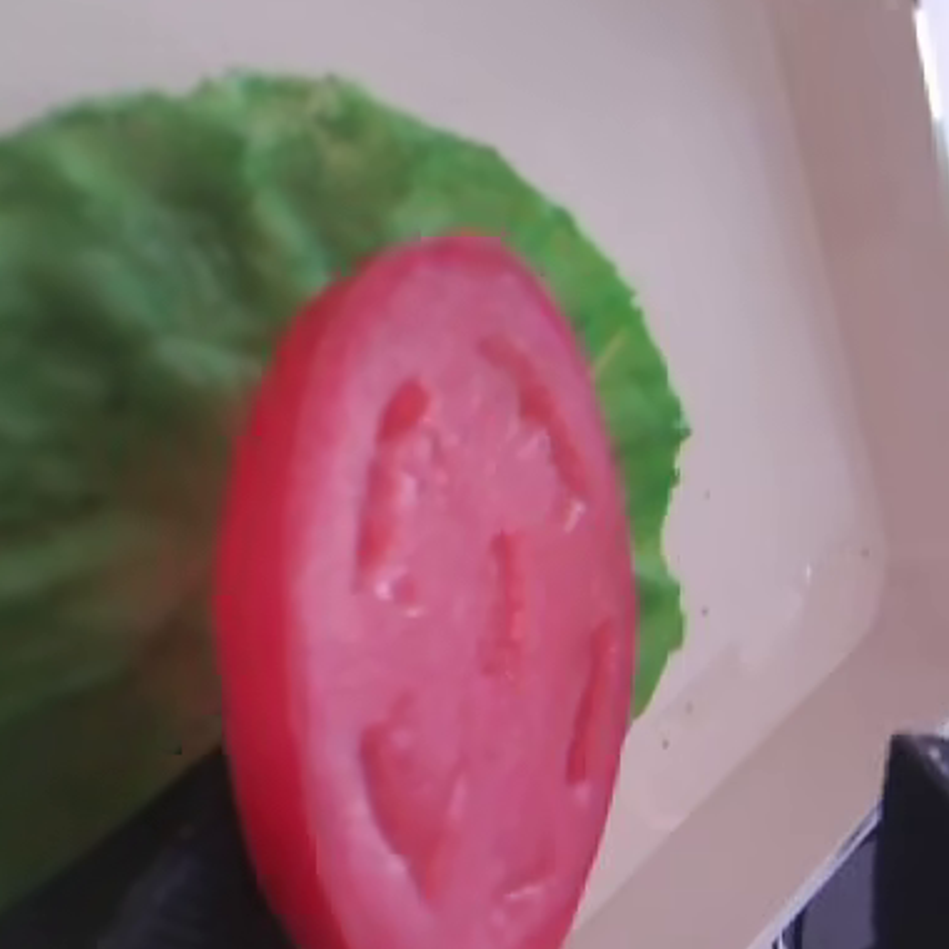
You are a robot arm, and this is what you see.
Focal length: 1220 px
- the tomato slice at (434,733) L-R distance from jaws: 1.3 cm to the left
